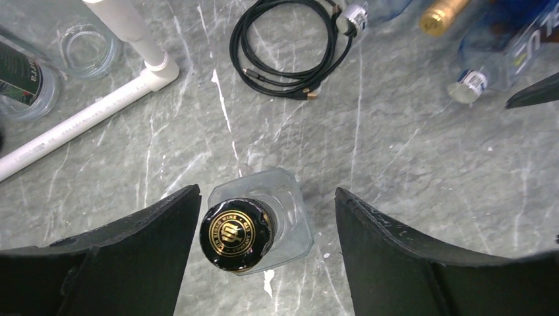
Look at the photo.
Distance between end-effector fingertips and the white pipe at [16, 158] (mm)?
427 millimeters away.
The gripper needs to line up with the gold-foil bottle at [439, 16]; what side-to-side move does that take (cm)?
Around 15.7 centimeters to the right.
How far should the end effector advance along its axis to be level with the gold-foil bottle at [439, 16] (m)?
About 0.196 meters, forward only.
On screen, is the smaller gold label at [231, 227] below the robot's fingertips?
Yes.
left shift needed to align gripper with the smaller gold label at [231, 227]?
Yes
